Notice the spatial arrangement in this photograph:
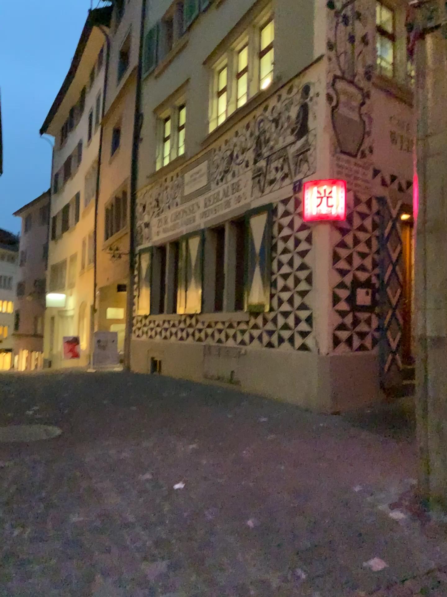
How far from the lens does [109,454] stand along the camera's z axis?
413cm

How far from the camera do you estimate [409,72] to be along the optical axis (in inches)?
139

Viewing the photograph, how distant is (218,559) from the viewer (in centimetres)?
256

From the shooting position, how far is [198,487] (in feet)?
11.5

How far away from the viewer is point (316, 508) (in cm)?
318

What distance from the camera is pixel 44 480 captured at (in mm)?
3510

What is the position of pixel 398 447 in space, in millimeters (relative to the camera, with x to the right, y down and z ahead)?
(1544, 1368, 4336)

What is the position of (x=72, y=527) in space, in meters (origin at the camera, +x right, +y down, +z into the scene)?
(-0.86, 1.35, 2.83)

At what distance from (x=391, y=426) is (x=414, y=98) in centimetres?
310

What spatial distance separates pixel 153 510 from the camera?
10.2 ft

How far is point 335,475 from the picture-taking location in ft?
12.3

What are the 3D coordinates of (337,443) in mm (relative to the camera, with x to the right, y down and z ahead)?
(1052, 1379, 4508)

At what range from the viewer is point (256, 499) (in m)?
3.32

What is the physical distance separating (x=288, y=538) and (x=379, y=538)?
0.52 m
